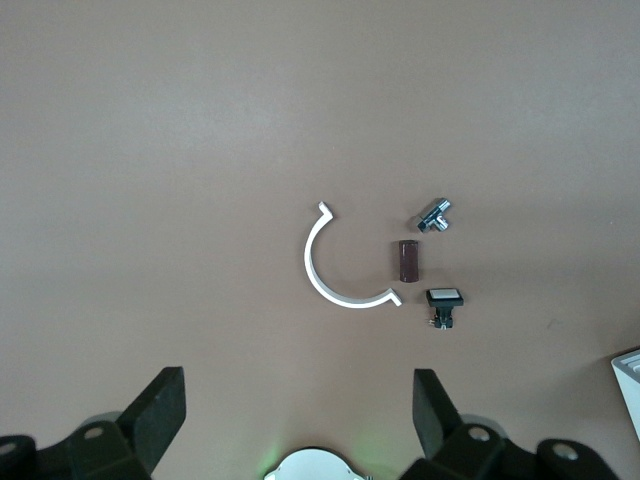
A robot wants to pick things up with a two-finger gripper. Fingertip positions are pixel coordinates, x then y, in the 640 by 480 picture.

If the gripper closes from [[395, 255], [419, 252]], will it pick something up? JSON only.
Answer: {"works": true}

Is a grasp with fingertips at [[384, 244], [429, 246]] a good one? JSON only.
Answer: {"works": true}

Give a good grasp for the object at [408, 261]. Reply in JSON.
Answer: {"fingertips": [[393, 259], [422, 258]]}

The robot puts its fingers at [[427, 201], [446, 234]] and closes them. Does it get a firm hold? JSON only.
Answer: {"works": true}

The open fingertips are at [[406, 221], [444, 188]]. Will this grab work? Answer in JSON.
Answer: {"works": false, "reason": "slips"}

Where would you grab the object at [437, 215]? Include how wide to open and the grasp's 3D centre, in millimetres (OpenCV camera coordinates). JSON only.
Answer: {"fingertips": [[423, 204], [449, 231]], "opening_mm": 58, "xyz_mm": [171, -39, 586]}

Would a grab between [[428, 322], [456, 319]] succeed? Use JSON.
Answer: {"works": true}

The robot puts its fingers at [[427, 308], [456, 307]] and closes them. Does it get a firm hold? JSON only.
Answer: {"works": true}

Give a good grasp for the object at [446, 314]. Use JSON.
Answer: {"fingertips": [[443, 281], [447, 332]]}

